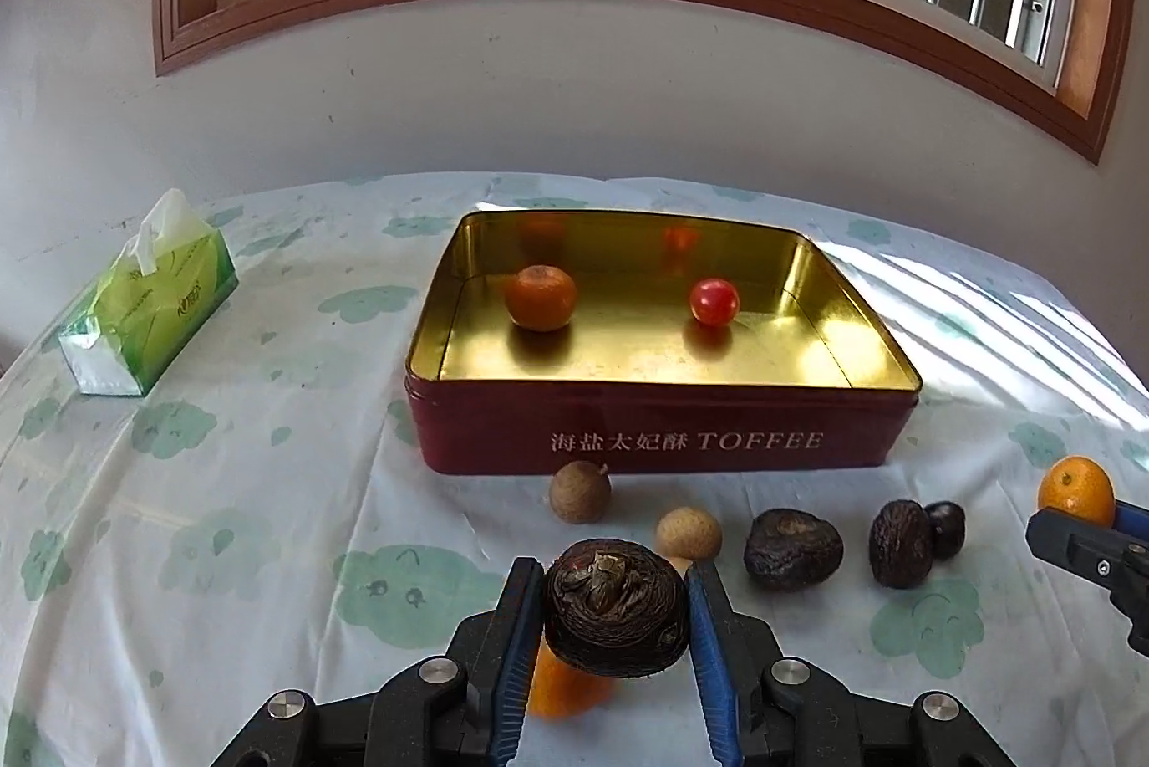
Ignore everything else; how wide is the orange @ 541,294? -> About 0.041 metres.
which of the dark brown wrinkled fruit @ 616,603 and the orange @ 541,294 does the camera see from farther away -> The orange.
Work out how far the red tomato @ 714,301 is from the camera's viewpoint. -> About 0.298 metres.
